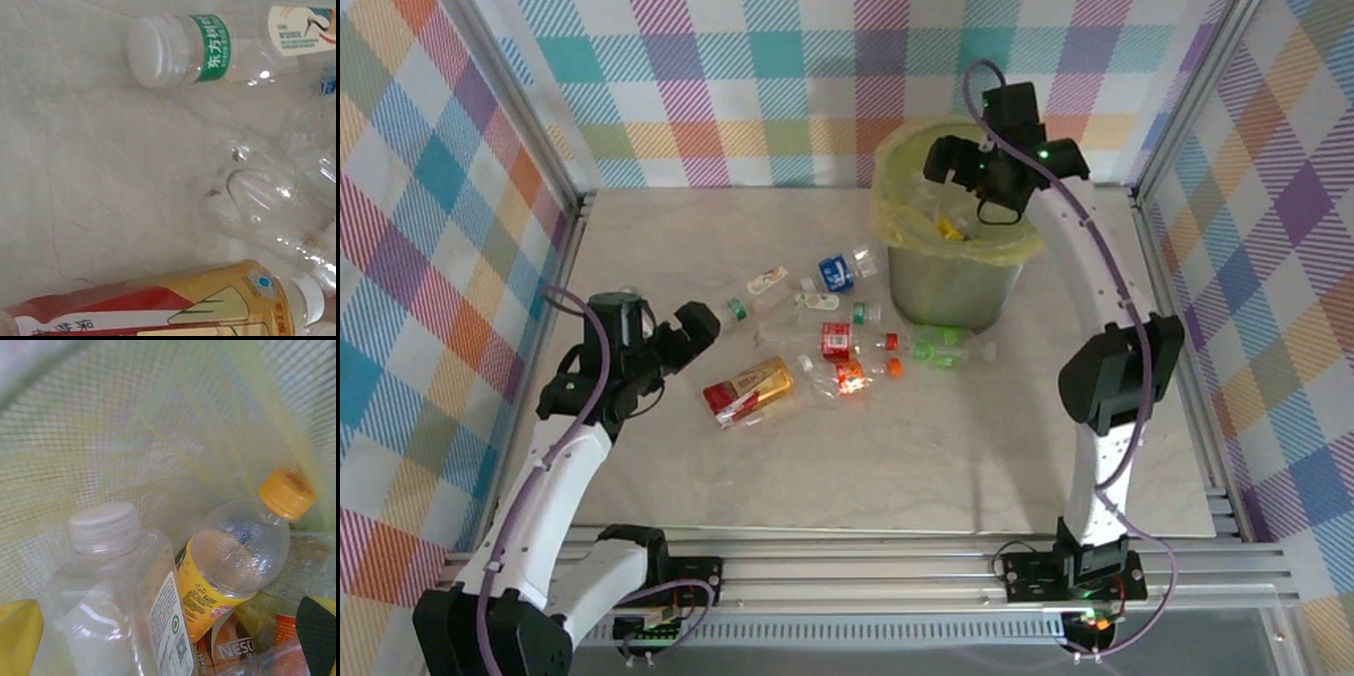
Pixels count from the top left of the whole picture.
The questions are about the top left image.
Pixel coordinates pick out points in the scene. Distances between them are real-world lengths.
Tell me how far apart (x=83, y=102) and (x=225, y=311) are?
13.8 centimetres

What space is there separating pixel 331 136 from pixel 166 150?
106 mm

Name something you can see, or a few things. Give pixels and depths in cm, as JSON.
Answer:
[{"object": "white-cap bottle", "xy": [206, 48], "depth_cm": 26.0}]

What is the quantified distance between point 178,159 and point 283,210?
0.072 metres

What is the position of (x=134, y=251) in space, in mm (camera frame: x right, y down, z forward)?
(-19, 48, 279)

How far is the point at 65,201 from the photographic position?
10.38 inches

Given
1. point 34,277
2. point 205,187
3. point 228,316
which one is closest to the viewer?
point 228,316

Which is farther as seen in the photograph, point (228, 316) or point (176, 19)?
point (176, 19)

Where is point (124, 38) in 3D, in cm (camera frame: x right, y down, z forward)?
(-2.6, -8.0, 29.2)

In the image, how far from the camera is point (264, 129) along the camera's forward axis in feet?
1.106

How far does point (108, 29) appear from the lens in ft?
0.942

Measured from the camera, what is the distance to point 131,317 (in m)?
0.209

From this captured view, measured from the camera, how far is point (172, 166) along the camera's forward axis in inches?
11.71

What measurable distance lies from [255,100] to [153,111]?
0.084 meters

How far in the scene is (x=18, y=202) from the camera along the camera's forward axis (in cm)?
25.2

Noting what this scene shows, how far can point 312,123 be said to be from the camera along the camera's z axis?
1.041 ft

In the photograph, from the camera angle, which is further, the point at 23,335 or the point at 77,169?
the point at 77,169

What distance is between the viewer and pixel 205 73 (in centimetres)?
27.0
